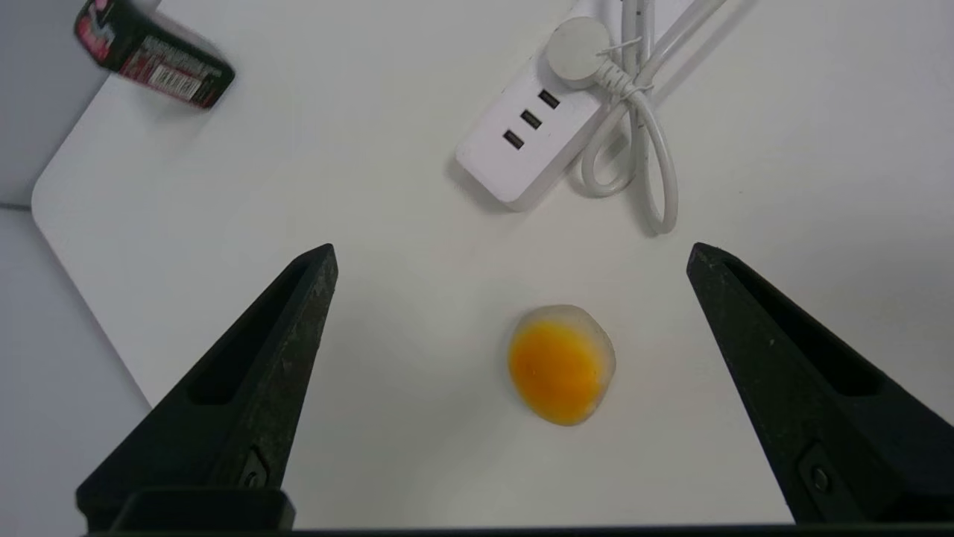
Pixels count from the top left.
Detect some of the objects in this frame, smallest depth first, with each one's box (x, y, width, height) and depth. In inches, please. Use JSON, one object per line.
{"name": "white power strip", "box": [455, 0, 236, 211], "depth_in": 10.3}
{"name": "black red box", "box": [74, 0, 161, 109], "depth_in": 12.2}

